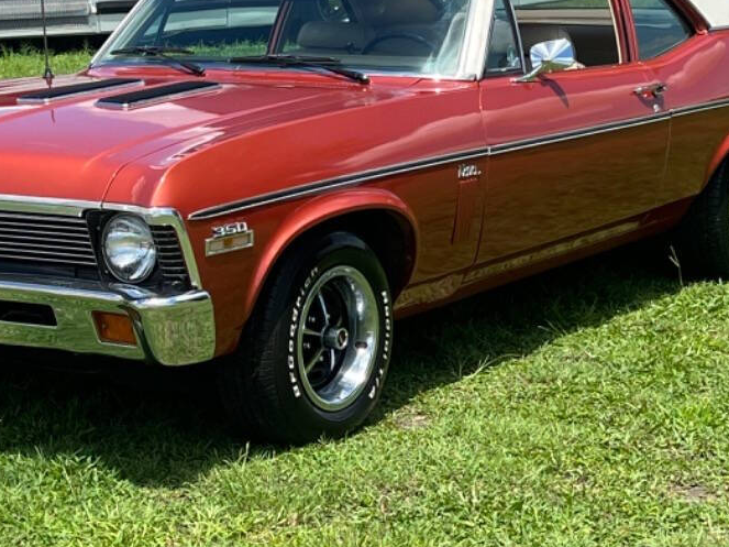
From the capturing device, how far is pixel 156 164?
4.53 m

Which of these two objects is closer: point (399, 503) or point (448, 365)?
point (399, 503)

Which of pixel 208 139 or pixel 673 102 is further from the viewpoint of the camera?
pixel 673 102

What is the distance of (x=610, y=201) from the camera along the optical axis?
21.0 feet

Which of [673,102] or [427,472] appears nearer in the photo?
[427,472]

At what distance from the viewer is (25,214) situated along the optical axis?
464cm

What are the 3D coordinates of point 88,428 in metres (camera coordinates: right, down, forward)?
(-0.86, 0.48, 5.21)

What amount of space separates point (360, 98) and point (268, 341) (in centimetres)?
101

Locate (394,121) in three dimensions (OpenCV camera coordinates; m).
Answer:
(0.09, -0.48, 5.31)

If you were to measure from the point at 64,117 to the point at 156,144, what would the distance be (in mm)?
547

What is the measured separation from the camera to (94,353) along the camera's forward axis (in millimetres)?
4715

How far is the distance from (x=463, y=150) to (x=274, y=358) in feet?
3.66

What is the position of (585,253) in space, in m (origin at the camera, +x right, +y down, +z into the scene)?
(0.85, -0.08, 6.45)

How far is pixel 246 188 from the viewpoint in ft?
15.4

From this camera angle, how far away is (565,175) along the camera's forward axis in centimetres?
607

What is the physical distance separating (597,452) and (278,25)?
211 cm

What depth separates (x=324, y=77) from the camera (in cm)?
575

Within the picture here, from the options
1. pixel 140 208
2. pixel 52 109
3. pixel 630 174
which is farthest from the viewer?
pixel 630 174

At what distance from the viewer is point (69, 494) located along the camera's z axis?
4.62 meters

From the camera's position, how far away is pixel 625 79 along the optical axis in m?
6.49

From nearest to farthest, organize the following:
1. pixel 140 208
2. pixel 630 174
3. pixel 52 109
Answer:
pixel 140 208 < pixel 52 109 < pixel 630 174

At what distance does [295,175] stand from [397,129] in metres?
0.56

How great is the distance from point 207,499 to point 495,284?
68.1 inches
